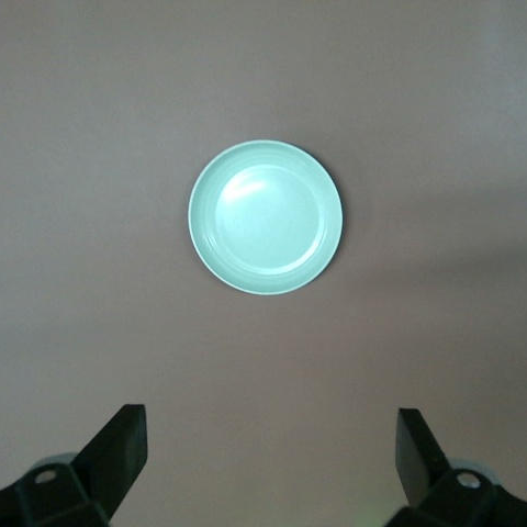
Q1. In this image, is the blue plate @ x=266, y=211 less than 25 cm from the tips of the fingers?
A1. No

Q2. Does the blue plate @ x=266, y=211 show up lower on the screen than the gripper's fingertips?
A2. No

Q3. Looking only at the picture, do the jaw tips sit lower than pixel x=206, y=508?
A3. No

